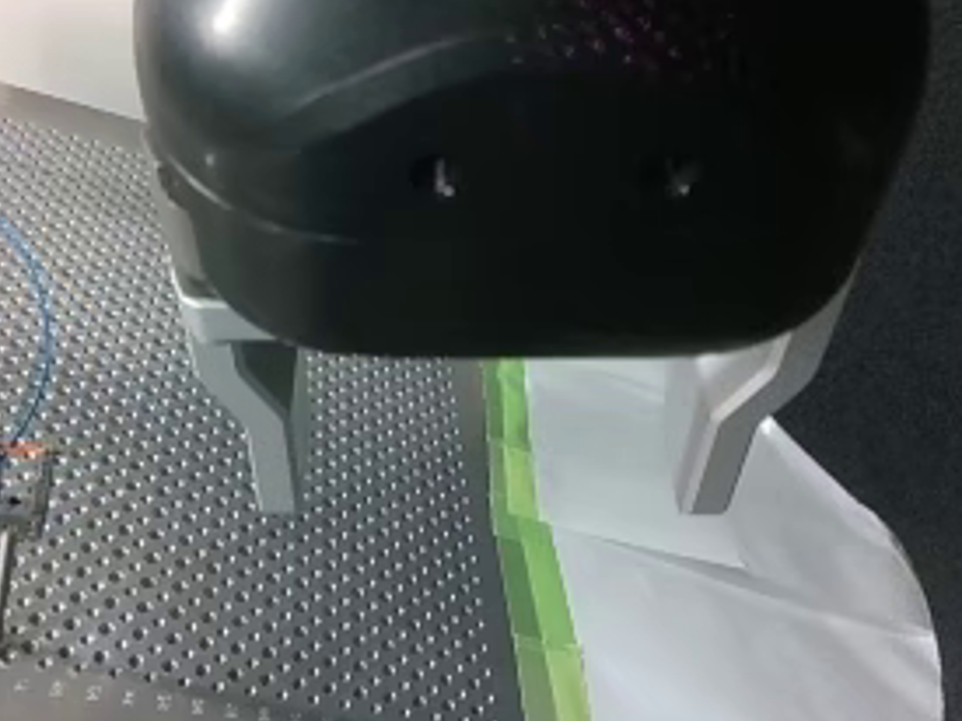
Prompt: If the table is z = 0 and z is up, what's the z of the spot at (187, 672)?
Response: 0.0 inches

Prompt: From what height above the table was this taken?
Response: 21.6 inches

